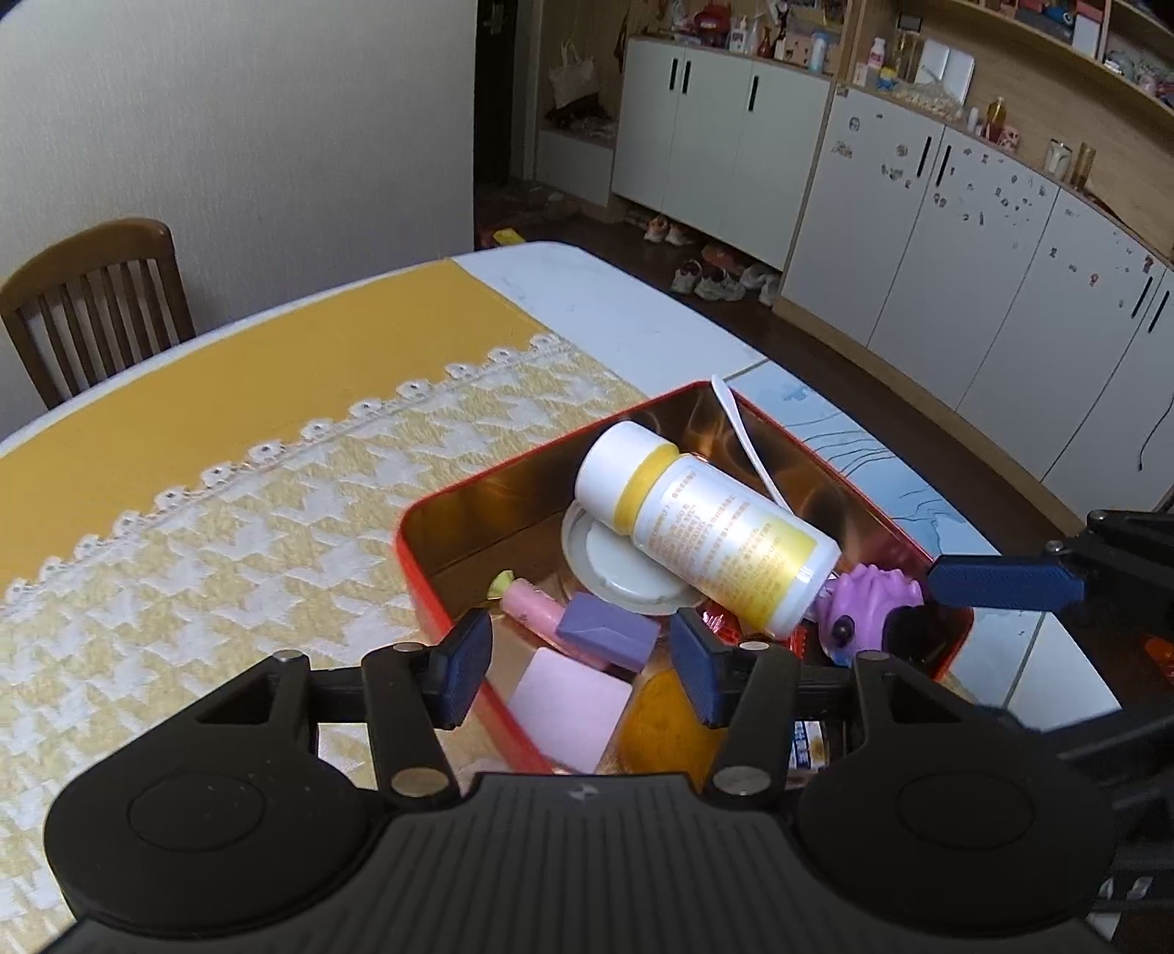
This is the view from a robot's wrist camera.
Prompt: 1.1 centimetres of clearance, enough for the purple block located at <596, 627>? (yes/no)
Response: No.

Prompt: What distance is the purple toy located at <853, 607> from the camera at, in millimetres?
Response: It's 206 millimetres away.

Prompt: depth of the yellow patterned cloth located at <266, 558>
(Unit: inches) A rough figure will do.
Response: Roughly 10 inches from the viewpoint.

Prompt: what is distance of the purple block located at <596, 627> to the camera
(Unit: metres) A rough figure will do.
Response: Maybe 0.21 metres.

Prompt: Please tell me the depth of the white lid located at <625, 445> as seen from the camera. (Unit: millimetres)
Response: Around 221 millimetres.

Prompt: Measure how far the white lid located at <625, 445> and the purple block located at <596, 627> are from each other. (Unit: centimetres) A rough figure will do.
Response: Roughly 7 centimetres in a straight line.

